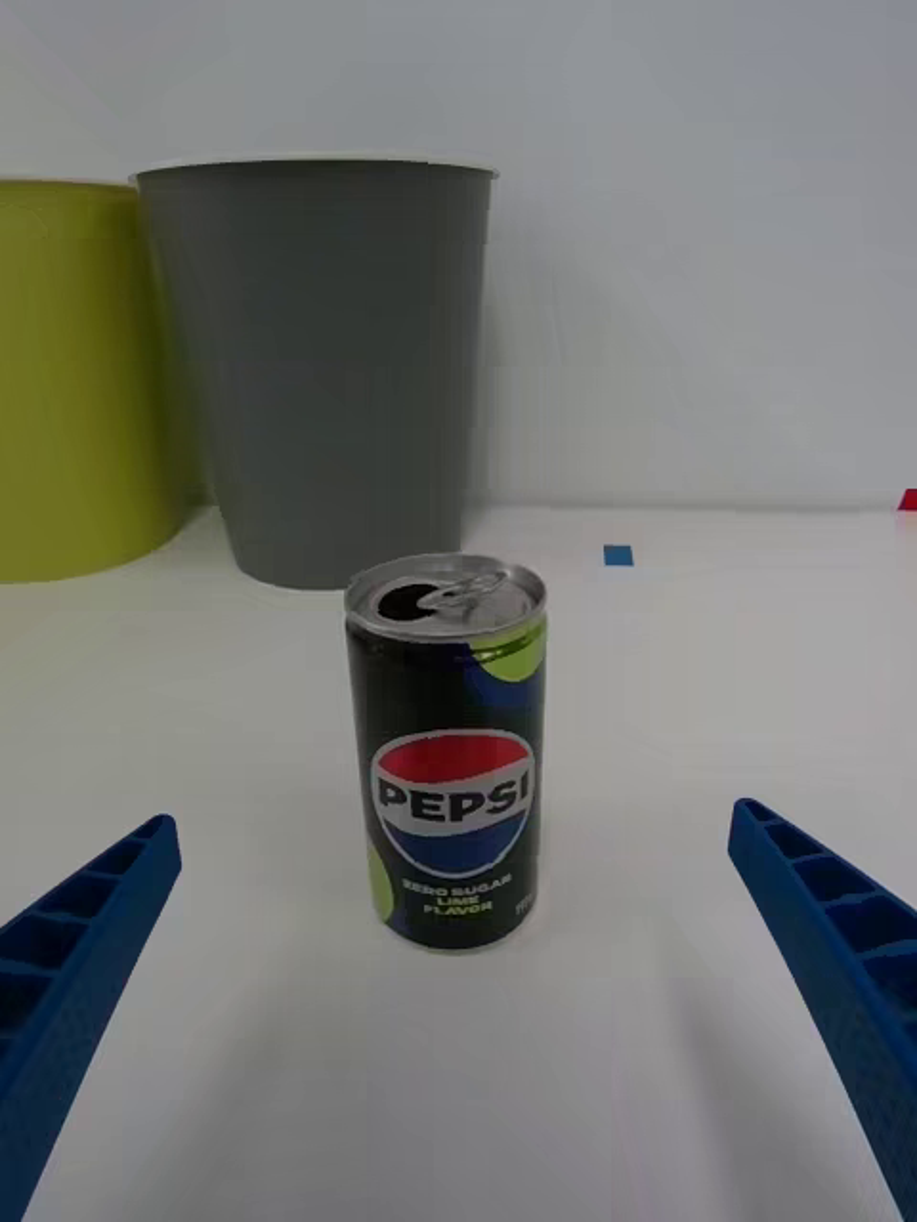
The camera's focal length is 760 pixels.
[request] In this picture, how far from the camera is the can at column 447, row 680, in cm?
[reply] Roughly 17.6 cm
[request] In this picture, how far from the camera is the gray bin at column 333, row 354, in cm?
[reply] Roughly 39.4 cm
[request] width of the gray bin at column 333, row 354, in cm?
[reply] Roughly 17.0 cm
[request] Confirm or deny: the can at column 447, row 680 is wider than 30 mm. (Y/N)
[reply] Y
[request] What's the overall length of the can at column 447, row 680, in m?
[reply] Roughly 0.113 m
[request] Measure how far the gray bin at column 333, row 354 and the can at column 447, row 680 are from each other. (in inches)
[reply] Roughly 10.7 in
